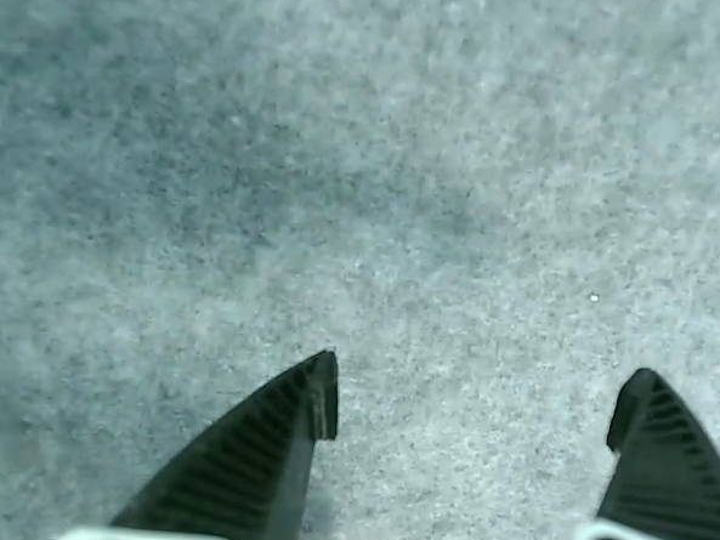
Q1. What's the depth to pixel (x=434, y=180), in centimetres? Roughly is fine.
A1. Approximately 15 cm

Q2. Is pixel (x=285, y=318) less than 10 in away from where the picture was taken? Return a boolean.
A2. True

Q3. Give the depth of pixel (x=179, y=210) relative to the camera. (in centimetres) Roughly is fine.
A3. Approximately 15 cm

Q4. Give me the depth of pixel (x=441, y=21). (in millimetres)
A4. Approximately 142 mm

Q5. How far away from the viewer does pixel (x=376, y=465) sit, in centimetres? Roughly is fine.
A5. Approximately 17 cm

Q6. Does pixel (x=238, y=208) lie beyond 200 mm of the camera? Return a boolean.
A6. False

